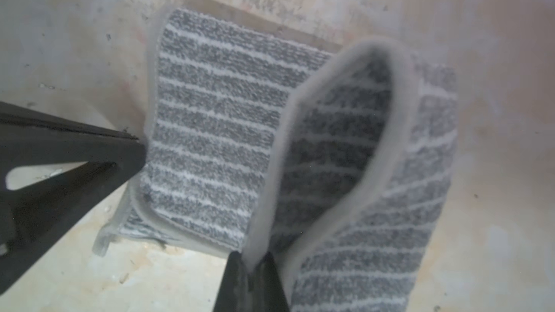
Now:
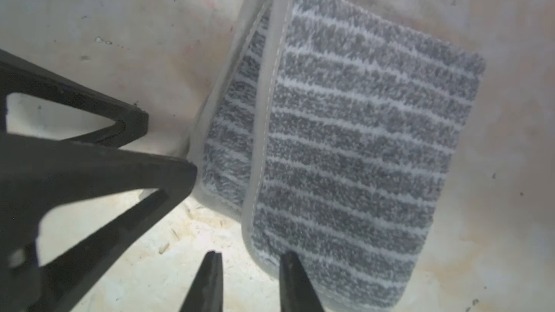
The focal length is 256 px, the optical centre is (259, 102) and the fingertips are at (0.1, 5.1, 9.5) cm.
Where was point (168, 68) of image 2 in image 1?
[109, 105]
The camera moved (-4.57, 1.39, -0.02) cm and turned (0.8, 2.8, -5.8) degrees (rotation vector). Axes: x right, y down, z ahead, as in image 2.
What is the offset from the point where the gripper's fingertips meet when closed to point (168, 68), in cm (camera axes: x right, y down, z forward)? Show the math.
Same point in image 1: (109, 105)
Lens distortion: small
With the camera's turn undone = (109, 105) rotated by (-0.8, -2.8, 5.8) degrees = (92, 92)
Parallax in x = 92 - 168 = -76 px
Pixels from centre = 92 - 259 = -167 px
Depth = (focal length * move right - pixels from centre * move ahead) / parallax = (256 * (-4.57) - (-167) * (-0.02)) / (-76) = (-1169.92 - 3.34) / (-76) = -1173.26 / (-76) = 15.4 cm
Right of the camera = (x - centre x) * depth / focal length = (168 - 259) * 15.4 / 256 = -5.5 cm
Down from the camera = (y - centre y) * depth / focal length = (68 - 102) * 15.4 / 256 = -2.0 cm
Offset = (right, down, depth) - fingertips = (-5.5, -2.0, 15.4) - (0.1, 5.1, 9.5) = (-5.6, -7.1, 5.9) cm
Between the fingers? no
